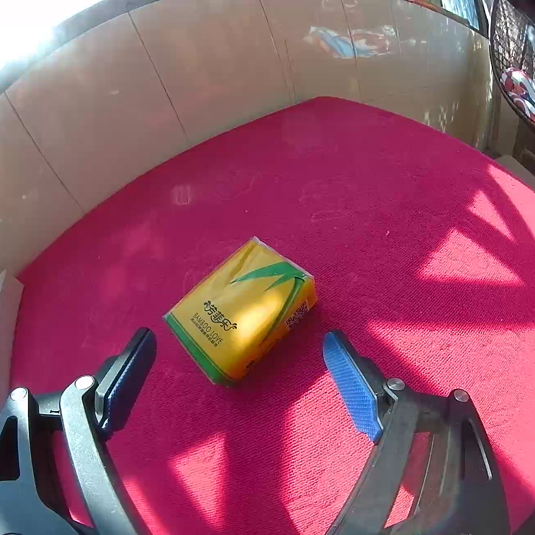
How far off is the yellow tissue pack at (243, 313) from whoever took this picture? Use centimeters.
12.0

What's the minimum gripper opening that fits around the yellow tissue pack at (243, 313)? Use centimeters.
6.9

